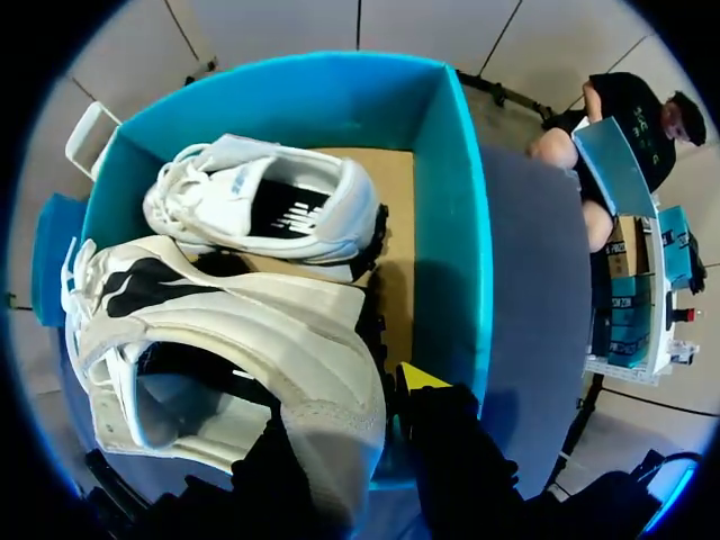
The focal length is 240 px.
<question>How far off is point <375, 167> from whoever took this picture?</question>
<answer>9.8 inches.</answer>
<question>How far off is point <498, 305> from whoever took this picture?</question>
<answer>10.1 inches.</answer>
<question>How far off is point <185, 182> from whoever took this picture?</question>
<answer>5.2 inches.</answer>
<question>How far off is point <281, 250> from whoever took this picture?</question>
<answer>6.0 inches.</answer>
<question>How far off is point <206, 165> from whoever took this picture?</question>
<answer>5.4 inches.</answer>
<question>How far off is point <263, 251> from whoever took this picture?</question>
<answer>5.9 inches.</answer>
